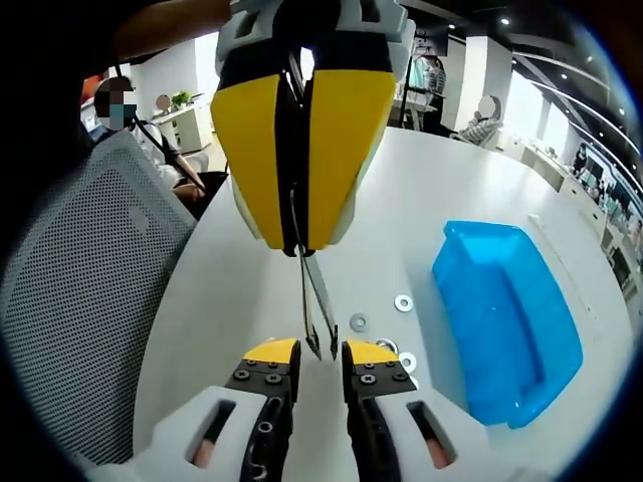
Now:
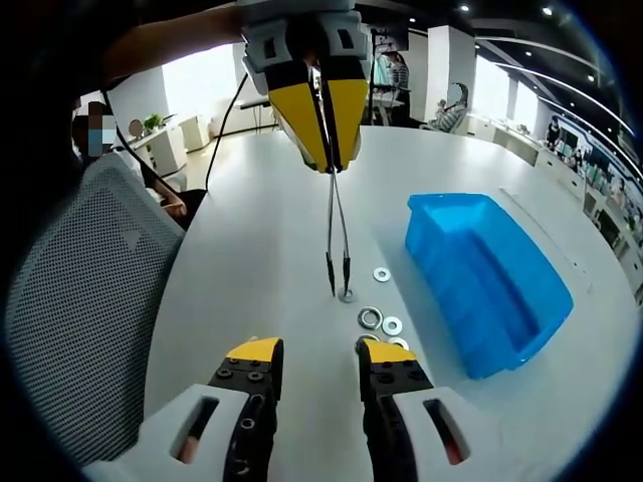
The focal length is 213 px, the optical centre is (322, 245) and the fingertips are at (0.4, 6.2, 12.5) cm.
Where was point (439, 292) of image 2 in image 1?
[459, 331]
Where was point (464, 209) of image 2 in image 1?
[497, 241]
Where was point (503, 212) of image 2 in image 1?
[534, 248]
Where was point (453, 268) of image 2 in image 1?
[477, 305]
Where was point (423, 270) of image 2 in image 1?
[447, 305]
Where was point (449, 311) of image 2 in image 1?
[466, 355]
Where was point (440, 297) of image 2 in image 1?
[459, 338]
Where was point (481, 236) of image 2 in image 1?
[509, 273]
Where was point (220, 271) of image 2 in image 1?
[228, 274]
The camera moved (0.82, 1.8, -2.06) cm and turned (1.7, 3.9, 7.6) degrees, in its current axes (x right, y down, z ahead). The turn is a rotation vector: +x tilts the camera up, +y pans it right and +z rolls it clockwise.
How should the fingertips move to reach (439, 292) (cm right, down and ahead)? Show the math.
Same point in image 1: (459, 331)
Lens distortion: too large to triangulate
Estimated depth ≈ 15.2 cm
Right of the camera ≈ 9.5 cm
Down from the camera ≈ 3.8 cm
From the fingertips = (right, down, depth) - fingertips = (9.5, 3.8, 15.2) - (0.4, 6.2, 12.5) = (9.1, -2.4, 2.7) cm
Would closing now pinch that exact spot? no
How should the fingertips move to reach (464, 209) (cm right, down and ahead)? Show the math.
Same point in image 1: (497, 241)
Lens distortion: large, but it has little effect on this depth
Corrected for the turn = (497, 241) rotated by (-1.7, -3.9, -7.6) degrees = (472, 226)
Shift in y = 226 - 209 = 17 px
Pixels from centre = 226 - 245 = -19 px
Depth = (focal length · move down - pixels from centre · move ahead) / shift = (213 · 1.8 - (-19) · (-2.06)) / 17 = (383.4 - 39.14) / 17 = 344.26 / 17 = 20.3 cm
Right of the camera ≈ 16.3 cm
Down from the camera ≈ -4.2 cm
From the fingertips = (right, down, depth) - fingertips = (16.3, -4.2, 20.3) - (0.4, 6.2, 12.5) = (15.9, -10.4, 7.8) cm
Would closing now pinch that exact spot? no
